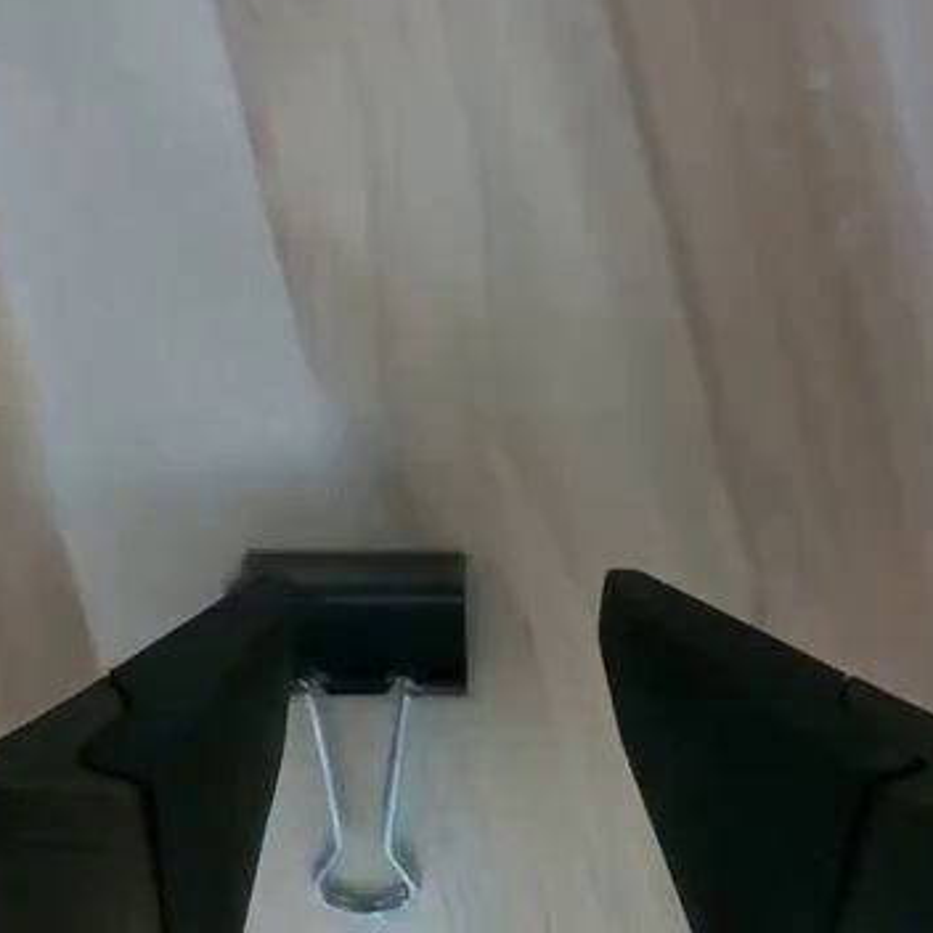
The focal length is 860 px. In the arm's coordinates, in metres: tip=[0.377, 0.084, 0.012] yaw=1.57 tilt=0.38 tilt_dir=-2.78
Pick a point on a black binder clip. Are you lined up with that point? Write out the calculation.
Black binder clip: at (356, 624)
Going straight down, the gripper lands at: (456, 604)
Error right in the picture ≈ -0.014 m
Error up in the picture ≈ -0.002 m
Picture right, in the arm's axes = (cos(yaw), sin(yaw)) = (cos(1.57), sin(1.57)) = (0.001, 1.000)
Picture up, in the arm's axes = (-sin(yaw), cos(yaw)) = (-1.000, 0.001)
Move = error right × picture right + error up × picture up = -0.014 × (0.001, 1.000) + (-0.002) × (-1.000, 0.001) = (0.002, -0.014) m
New position = tip + move = (0.377, 0.084) + (0.002, -0.014) = (0.379, 0.070) m
Distance to move = √(0.002² + (-0.014)²) = 0.014 m
Lined up (within 0.02 m)? 0.014 < 0.02, so yes
